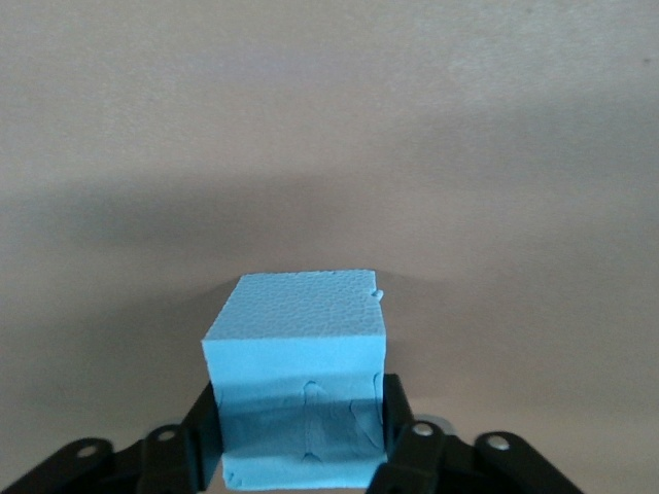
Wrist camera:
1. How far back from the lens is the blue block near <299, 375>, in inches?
4.9 in
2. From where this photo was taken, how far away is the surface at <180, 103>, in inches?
6.0 in
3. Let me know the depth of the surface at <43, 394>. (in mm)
196 mm
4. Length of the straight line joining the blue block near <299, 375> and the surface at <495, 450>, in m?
0.058 m
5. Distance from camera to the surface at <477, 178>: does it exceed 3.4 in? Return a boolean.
true
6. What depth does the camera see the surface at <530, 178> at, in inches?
6.2 in
